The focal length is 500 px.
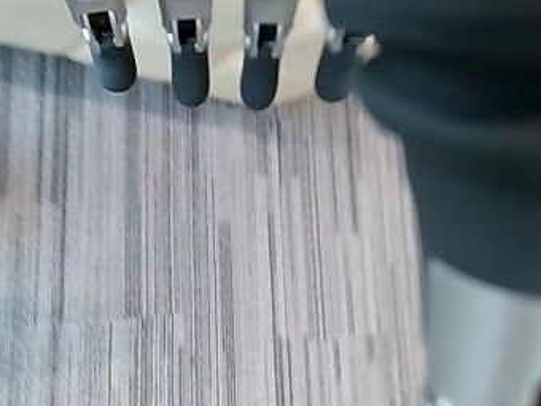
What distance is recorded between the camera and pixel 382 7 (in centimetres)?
6.1

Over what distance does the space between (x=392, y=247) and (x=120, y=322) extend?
24.35 inches

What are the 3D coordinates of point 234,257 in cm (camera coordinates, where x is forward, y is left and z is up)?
(81.1, 5.9, -8.8)

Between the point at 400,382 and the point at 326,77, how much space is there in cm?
103.8

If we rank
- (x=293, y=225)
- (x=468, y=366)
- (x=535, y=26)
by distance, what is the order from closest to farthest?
(x=535, y=26) < (x=468, y=366) < (x=293, y=225)

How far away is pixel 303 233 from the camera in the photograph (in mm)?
912

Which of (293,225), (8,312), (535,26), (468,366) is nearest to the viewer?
(535,26)

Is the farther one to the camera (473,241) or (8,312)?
(8,312)

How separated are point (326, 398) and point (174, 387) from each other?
32.4 centimetres

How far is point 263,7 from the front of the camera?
0.146m

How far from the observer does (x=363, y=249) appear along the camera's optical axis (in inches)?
40.26

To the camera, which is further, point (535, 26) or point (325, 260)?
point (325, 260)

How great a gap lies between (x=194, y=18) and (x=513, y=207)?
0.126 metres

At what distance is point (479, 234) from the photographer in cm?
6.6

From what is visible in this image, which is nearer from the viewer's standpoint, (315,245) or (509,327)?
(509,327)

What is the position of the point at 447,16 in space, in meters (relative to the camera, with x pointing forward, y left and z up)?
(0.055, -0.020, 0.021)

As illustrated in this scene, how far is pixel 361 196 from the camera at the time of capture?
40.48 inches

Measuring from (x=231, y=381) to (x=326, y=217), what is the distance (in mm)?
343

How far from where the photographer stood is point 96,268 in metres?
0.671

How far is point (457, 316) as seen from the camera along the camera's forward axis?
7.5 centimetres

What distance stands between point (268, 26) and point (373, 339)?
3.136ft

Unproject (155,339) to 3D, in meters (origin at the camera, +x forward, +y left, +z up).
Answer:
(0.717, 0.164, -0.194)

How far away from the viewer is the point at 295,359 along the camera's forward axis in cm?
88.2
